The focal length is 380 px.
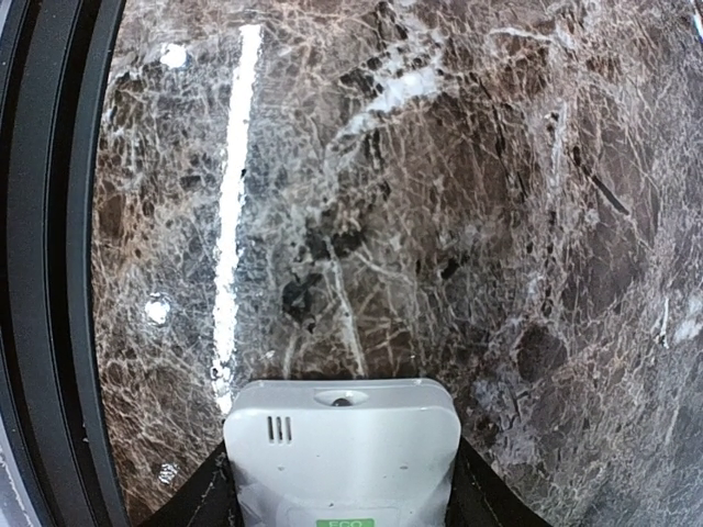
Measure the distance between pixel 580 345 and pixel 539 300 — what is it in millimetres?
22

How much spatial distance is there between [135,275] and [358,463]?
0.243 feet

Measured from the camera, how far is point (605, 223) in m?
0.09

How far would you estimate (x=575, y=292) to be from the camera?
90 millimetres

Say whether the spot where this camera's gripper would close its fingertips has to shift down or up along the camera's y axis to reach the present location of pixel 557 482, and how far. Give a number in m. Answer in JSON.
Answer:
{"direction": "down", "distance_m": 0.023}

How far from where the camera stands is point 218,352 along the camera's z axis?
94 mm

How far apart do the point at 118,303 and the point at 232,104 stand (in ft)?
0.20

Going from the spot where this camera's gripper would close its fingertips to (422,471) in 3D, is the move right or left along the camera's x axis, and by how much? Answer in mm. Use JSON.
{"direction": "right", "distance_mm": 19}

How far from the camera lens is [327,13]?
80 millimetres

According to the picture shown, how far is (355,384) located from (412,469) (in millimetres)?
25

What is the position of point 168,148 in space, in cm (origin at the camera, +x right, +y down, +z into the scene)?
(-4.4, -2.9, 8.6)

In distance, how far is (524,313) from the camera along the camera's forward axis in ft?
0.30

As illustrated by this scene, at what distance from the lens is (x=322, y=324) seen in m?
0.09

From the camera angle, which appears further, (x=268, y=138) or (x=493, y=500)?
(x=268, y=138)

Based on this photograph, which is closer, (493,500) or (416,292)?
(493,500)

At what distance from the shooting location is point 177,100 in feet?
0.28

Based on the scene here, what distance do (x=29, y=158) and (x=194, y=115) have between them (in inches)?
2.36

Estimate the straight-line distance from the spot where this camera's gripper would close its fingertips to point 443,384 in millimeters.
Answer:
33

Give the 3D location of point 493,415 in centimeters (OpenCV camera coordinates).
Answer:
(4.4, 4.3, 9.5)

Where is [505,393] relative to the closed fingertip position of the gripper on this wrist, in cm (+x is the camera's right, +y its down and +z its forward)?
(4.6, -1.6, 0.1)

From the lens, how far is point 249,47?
82 mm

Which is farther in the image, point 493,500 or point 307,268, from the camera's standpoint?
point 307,268

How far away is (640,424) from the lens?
9.7cm

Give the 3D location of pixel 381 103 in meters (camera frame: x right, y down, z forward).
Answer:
(0.010, -0.038, 0.084)
